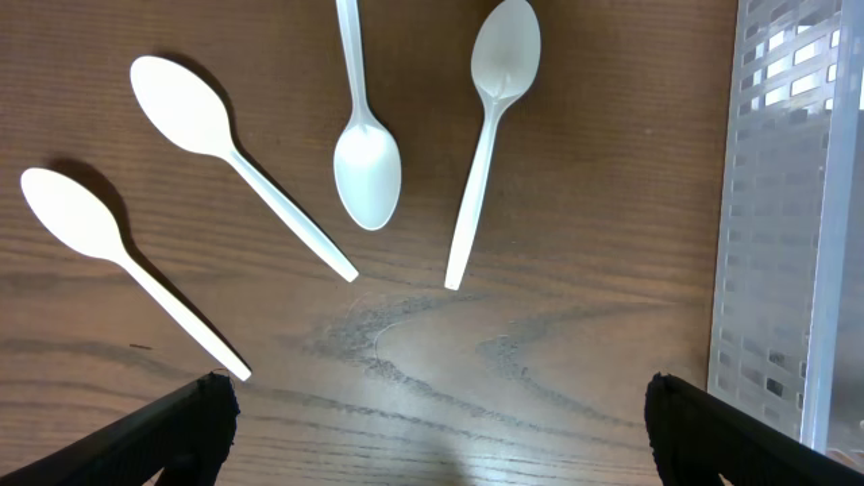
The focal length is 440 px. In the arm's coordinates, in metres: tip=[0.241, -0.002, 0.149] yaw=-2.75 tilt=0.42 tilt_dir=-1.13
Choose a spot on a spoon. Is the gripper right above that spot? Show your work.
Spoon: pixel (181, 105)
Going straight down, the gripper lands at: (439, 292)
Error right in the image ≈ -0.147 m
Error up in the image ≈ 0.105 m
Image right, in the arm's axes = (cos(yaw), sin(yaw)) = (cos(-2.75), sin(-2.75)) = (-0.924, -0.382)
Image up, in the arm's axes = (-sin(yaw), cos(yaw)) = (0.382, -0.924)
Move = error right * image right + error up * image up = -0.147 * (-0.924, -0.382) + 0.105 * (0.382, -0.924) = (0.176, -0.041) m
Target = tip + move = (0.241, -0.002) + (0.176, -0.041) = (0.417, -0.043) m
Length of the move = sqrt(0.176^2 + (-0.041)^2) = 0.181 m
Lined up (within 0.02 m)? 0.181 >= 0.02, so no
